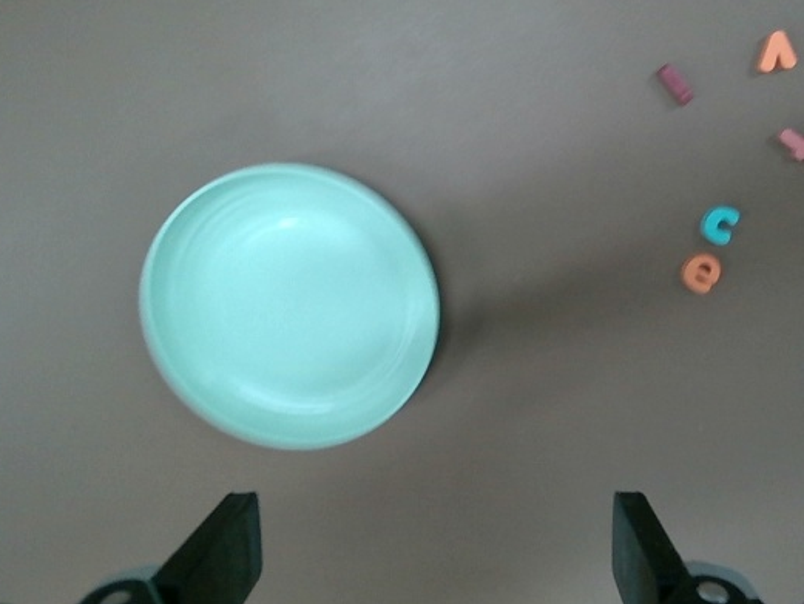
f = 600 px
The physical width of the green plate comes out to 19.7 cm.
